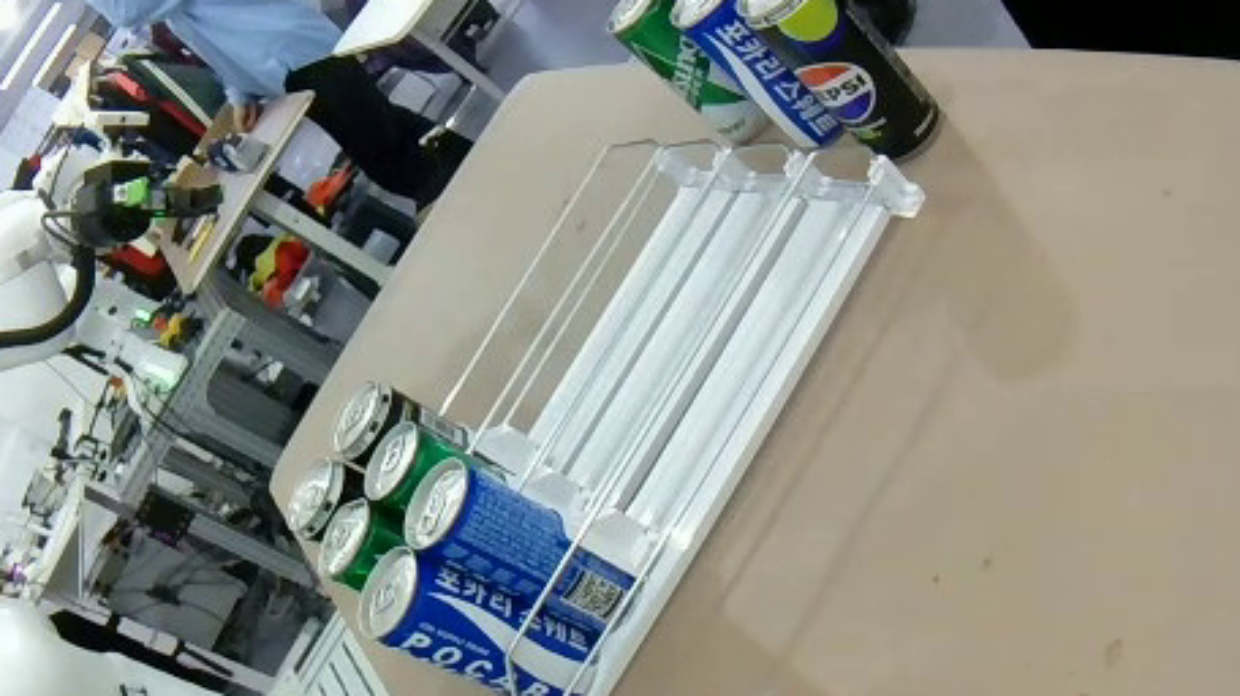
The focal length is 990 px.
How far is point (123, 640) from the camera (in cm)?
274.1
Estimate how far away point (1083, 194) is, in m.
0.442
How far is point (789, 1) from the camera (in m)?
0.486
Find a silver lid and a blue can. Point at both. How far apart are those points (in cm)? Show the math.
Silver lid: pixel (439, 504), depth ≈ 51.2 cm
Blue can: pixel (431, 613), depth ≈ 50.0 cm
Gap in the image plane ≈ 5.5 cm
Depth gap = 51.2 − 50.0 = 1.2 cm
Distance = √(gap in the image plane² + depth gap²) = √(5.5² + 1.2²) = 5.6 cm
